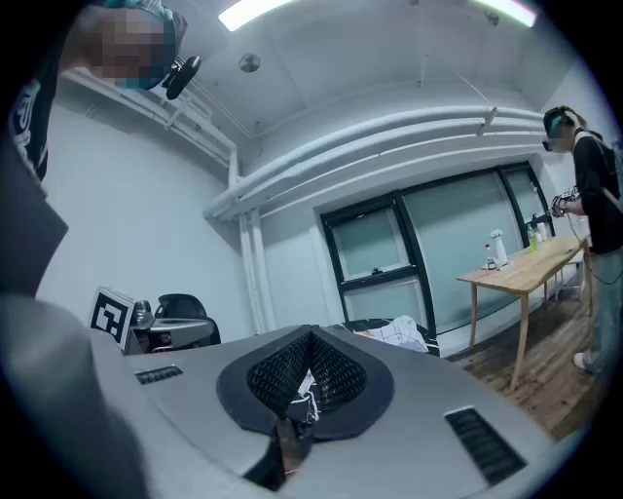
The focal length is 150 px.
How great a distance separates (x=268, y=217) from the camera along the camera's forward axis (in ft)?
5.614

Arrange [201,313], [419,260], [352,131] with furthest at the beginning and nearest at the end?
[419,260], [352,131], [201,313]

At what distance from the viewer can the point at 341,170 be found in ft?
4.324

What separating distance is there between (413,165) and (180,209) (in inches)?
94.04

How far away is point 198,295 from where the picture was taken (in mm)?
1171

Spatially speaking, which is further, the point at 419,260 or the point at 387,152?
the point at 419,260

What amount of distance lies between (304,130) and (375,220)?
1.461 meters

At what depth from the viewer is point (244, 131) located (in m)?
1.528

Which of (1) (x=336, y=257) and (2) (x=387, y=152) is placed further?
(1) (x=336, y=257)

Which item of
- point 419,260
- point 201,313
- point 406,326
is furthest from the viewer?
point 419,260

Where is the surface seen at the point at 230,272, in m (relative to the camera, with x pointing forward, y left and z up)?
(1.601, 0.958, -0.271)

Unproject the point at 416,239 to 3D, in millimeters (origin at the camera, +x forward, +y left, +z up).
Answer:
(1327, -1084, 106)

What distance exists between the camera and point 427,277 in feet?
4.117

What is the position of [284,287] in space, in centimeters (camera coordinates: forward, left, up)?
(154.0, 28.4, -40.4)

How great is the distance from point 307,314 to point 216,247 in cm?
125.0

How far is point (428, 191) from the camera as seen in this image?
1.364 metres

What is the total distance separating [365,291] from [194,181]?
2.360 meters

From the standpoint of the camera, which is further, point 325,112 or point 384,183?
point 325,112

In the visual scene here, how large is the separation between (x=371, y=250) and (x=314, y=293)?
78.7cm

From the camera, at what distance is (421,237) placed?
1.367 metres

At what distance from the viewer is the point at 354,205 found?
1.620 m

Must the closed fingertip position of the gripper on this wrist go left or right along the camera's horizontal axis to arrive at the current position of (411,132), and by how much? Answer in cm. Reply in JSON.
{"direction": "right", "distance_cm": 83.4}

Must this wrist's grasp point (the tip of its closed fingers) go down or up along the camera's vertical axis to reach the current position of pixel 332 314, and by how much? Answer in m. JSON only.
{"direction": "down", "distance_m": 0.568}

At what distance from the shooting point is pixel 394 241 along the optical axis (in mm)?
1499

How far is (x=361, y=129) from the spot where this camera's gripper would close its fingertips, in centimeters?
123.9

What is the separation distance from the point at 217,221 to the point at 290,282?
115.1 cm

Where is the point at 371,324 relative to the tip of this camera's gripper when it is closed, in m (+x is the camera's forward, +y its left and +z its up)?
(0.724, -0.386, -0.417)
